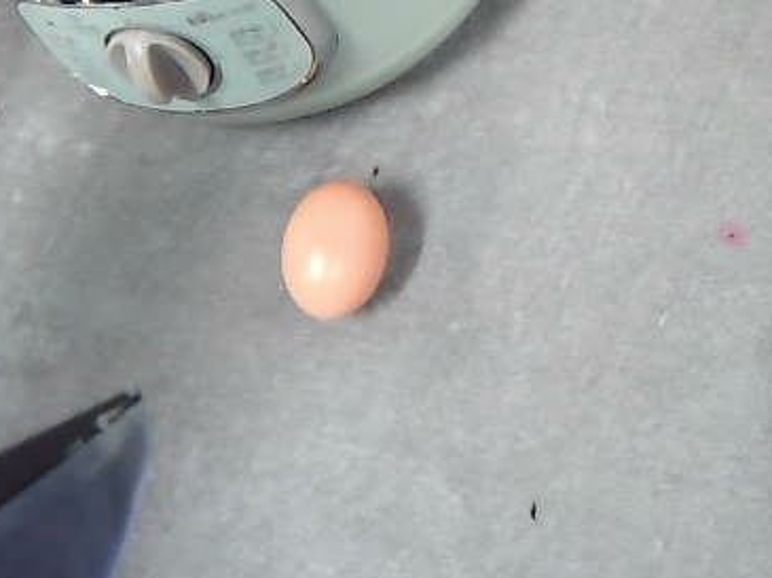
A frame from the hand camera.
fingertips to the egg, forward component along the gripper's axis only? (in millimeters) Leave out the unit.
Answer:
233
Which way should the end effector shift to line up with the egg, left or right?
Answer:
left
